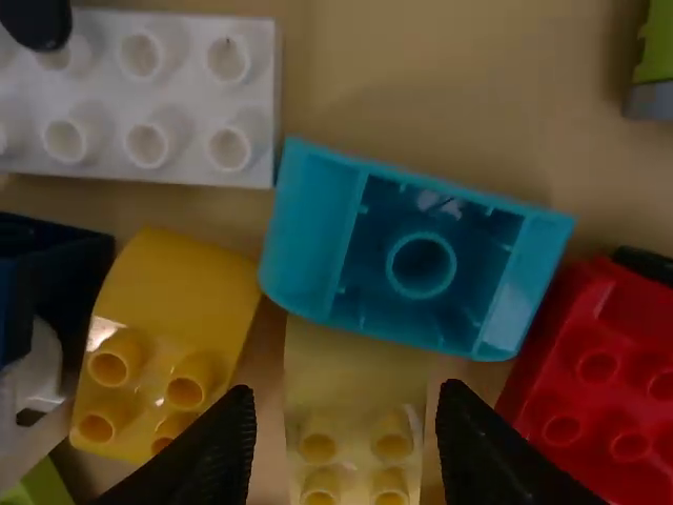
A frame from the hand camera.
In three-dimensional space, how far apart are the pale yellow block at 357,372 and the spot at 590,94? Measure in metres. 0.08
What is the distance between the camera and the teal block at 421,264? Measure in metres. 0.08
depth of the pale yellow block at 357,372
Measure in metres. 0.08
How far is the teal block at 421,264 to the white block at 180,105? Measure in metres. 0.06
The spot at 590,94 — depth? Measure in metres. 0.09
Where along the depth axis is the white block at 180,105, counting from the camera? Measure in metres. 0.08
